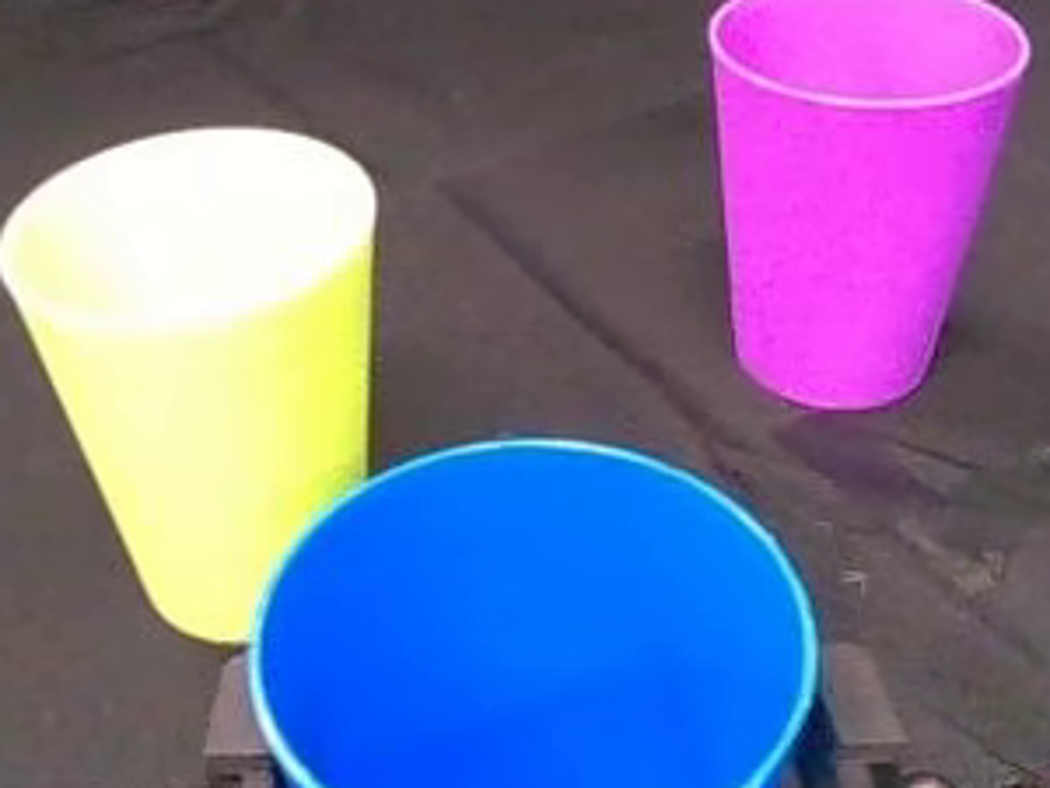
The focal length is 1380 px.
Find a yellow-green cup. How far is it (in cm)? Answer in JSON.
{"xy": [201, 351], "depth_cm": 21.1}
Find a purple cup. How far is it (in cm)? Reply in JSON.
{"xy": [869, 187], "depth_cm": 26.6}
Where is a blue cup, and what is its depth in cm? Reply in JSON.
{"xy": [530, 719], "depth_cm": 18.9}
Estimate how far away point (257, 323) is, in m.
0.21
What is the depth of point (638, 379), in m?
0.32
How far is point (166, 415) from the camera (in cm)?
21.9
